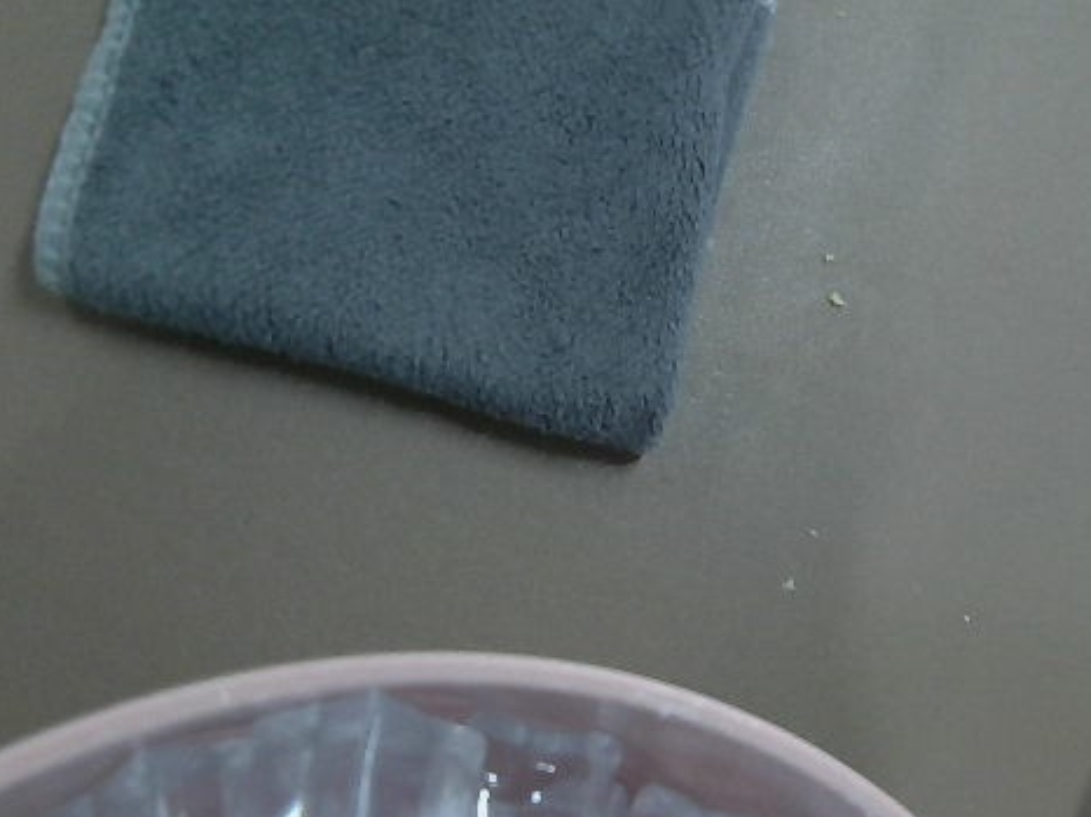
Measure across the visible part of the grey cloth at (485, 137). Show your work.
True span ≈ 12.2 cm
Edge pixels: (102, 38), (714, 196)
Span in pixels = √((714 - 102)² + (196 - 38)²) = 632 px
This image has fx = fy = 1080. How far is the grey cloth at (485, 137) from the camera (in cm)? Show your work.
Distance = focal length · true span / span in pixels = 1080 · 12.2 / 632 = 20.8 cm
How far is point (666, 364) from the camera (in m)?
0.228
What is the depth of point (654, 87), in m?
0.236
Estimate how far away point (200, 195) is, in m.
0.203
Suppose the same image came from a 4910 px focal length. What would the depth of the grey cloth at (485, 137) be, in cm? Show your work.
Distance = focal length · true span / span in pixels = 4910 · 12.2 / 632 = 94.8 cm
